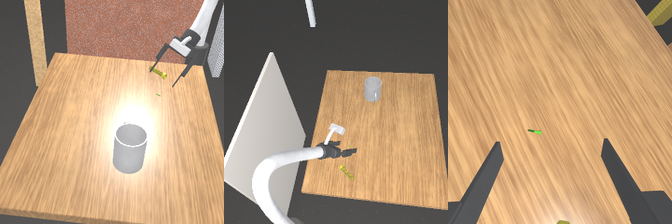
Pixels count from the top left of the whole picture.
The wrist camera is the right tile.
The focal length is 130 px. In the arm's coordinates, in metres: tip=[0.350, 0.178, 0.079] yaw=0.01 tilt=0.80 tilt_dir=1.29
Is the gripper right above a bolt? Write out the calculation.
Bolt: pixel (535, 131)
Going straight down, the gripper lands at: (541, 151)
Offset right in the picture ~ -0.010 m
Offset up in the picture ~ 0.024 m
Picture right, in the arm's axes = (cos(yaw), sin(yaw)) = (cos(0.01), sin(0.01)) = (1.000, 0.010)
Picture up, in the arm's axes = (-sin(yaw), cos(yaw)) = (-0.010, 1.000)
Move = offset right * picture right + offset up * picture up = -0.010 * (1.000, 0.010) + 0.024 * (-0.010, 1.000) = (-0.010, 0.024) m
Goal = tip + move = (0.350, 0.178) + (-0.010, 0.024) = (0.340, 0.202) m
Length of the move = sqrt((-0.010)**2 + 0.024**2) = 0.026 m
Lined up (within 0.02 m)? 0.026 >= 0.02, so no
